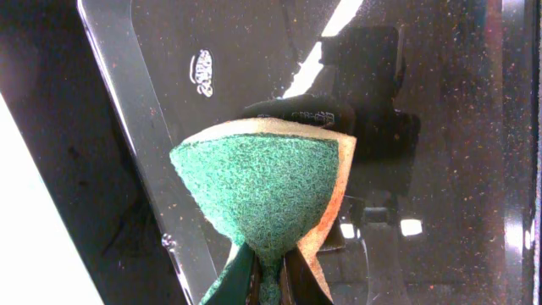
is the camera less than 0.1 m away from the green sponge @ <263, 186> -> Yes
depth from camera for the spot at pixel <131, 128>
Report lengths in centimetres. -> 14.2 cm
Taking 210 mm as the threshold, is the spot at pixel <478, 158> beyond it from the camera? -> No
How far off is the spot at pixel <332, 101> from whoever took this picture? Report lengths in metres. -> 0.110 m
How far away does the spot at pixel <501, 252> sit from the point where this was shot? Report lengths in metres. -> 0.111 m
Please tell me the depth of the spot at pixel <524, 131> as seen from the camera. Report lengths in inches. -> 3.7 in
